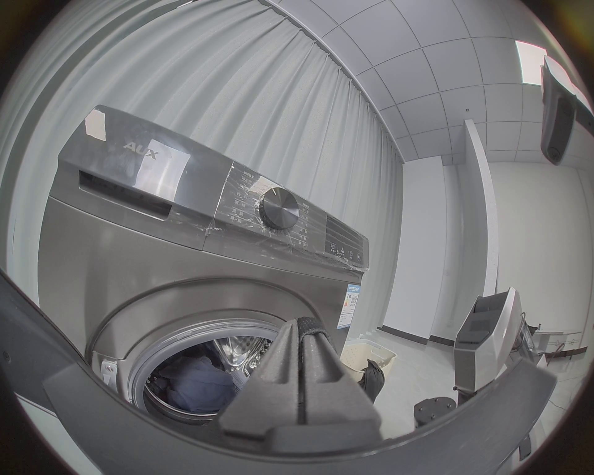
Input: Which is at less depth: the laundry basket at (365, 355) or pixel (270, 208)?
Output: Pixel (270, 208).
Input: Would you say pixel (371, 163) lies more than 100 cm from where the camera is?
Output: Yes.
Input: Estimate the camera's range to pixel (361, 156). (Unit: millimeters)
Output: Depth: 1440 mm.
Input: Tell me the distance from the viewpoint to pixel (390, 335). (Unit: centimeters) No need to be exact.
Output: Looks like 184 cm.
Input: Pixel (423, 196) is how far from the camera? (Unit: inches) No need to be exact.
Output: Pixel (423, 196) sits about 82 in away.
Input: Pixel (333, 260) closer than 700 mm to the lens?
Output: Yes.
